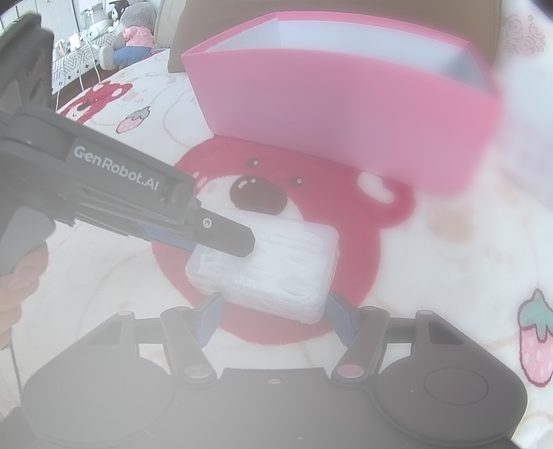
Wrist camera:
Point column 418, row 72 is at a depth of 11.8 cm.
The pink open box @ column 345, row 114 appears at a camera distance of 17.9 cm.
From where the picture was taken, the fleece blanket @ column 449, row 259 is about 16.0 cm away.
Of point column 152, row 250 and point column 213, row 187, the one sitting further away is point column 213, row 187.
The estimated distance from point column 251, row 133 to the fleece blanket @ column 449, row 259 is 21.9 cm.
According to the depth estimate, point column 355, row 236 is 18.2 cm from the camera.
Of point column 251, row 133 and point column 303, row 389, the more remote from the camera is point column 251, row 133.
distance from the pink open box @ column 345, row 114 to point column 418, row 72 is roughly 7.1 cm
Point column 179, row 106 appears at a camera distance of 34.5 cm.
